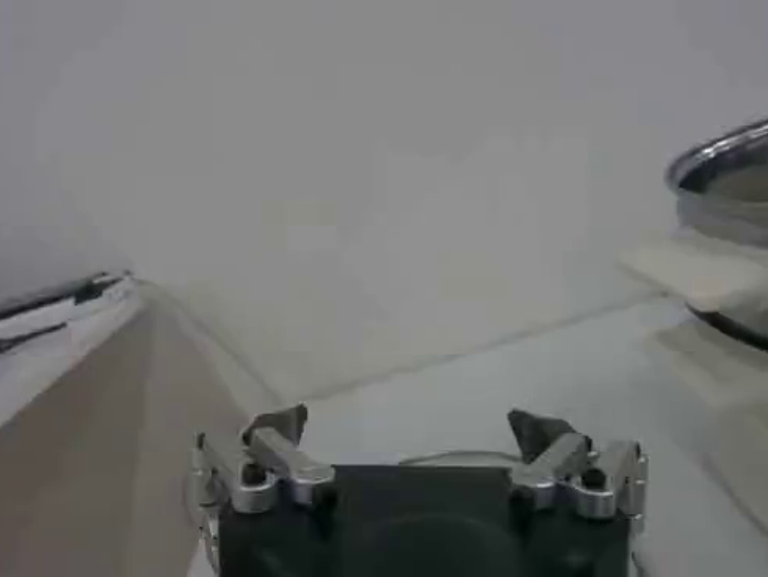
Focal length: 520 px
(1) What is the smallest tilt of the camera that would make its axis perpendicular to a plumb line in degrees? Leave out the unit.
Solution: 18
